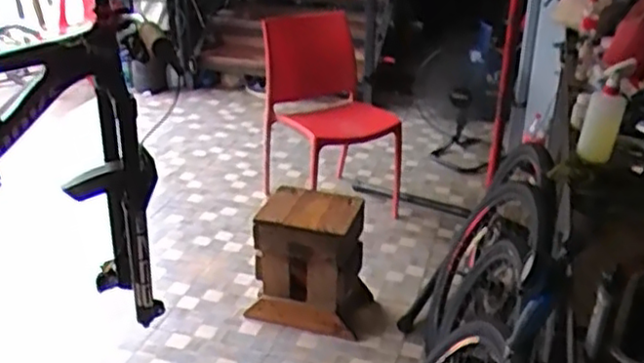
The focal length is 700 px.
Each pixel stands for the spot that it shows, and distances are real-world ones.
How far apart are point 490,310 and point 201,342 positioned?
3.042ft

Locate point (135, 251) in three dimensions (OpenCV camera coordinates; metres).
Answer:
(-0.424, 0.158, 1.577)

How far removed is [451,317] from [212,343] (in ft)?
2.53

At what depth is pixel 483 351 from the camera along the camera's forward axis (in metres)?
1.69

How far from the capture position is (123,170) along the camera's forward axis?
1.54m

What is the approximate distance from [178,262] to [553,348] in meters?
1.75

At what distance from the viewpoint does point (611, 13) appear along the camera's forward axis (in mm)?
2258

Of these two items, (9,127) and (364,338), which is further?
(364,338)

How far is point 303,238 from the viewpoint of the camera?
217.5 cm

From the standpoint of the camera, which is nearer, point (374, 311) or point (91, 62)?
point (91, 62)

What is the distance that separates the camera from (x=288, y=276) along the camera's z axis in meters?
2.27

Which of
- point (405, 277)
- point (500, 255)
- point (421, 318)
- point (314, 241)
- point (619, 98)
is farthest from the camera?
point (405, 277)

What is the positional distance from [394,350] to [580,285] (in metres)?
1.25

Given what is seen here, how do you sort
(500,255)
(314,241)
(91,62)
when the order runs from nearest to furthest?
(91,62) → (500,255) → (314,241)

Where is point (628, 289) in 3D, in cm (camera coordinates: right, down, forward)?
(45.3, 15.9, 102.1)

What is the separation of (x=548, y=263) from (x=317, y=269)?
4.009ft

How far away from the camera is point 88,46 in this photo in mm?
1277

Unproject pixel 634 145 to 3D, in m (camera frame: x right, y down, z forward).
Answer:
(0.711, -0.081, 1.579)

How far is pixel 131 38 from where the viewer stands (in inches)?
48.98

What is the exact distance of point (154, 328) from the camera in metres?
2.34

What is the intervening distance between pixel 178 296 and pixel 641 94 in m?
1.68

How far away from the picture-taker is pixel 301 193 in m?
2.37

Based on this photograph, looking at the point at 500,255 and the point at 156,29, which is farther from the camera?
the point at 500,255
